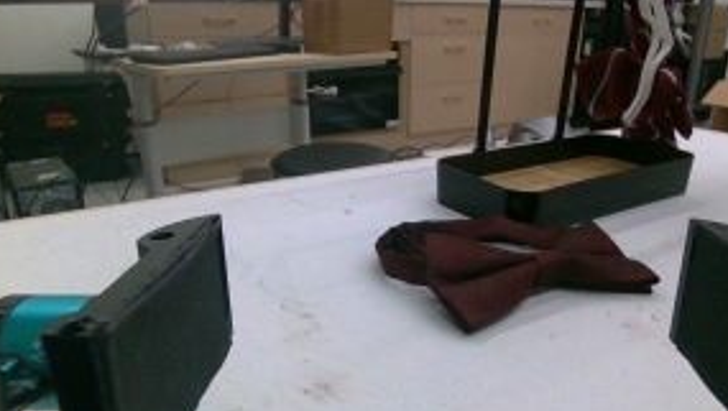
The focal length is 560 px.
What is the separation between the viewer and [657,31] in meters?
0.41

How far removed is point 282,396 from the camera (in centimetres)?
20.7

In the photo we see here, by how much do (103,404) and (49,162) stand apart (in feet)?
6.14

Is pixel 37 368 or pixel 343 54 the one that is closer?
pixel 37 368

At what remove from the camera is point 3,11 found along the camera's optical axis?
254.8 centimetres

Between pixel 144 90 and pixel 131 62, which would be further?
pixel 144 90

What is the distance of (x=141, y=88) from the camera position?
170.1 centimetres

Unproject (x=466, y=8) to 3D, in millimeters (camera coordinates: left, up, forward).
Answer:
(-543, 1034, 2917)

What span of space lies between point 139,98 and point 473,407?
1723 mm

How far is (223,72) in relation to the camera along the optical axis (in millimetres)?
1422

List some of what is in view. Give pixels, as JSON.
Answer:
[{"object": "dark maroon bow tie", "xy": [512, 264]}, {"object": "tray", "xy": [563, 185]}]

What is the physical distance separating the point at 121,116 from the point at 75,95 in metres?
0.18

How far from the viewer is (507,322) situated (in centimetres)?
25.1

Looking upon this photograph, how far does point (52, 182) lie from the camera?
1.52 meters

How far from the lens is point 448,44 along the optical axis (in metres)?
2.94

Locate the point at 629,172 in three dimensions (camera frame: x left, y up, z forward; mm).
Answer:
(-188, 23, 380)

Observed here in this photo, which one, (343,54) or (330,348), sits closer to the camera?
(330,348)

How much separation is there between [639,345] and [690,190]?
0.26 m
